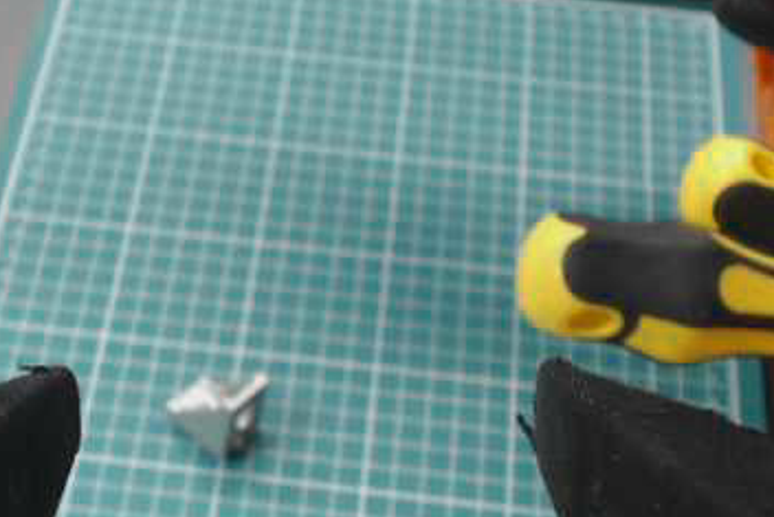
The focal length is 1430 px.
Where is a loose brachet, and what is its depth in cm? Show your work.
Pixel: (218, 412)
Edges: (168, 416), (256, 416)
Apparent span = 256 − 168 = 88 px
Real span ≈ 3.0 cm
Distance from the camera = focal length × real span / apparent span = 1430 × 3.0 / 88 = 48.8 cm
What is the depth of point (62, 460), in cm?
14.0
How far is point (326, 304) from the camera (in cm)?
50.6
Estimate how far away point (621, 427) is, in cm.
12.4
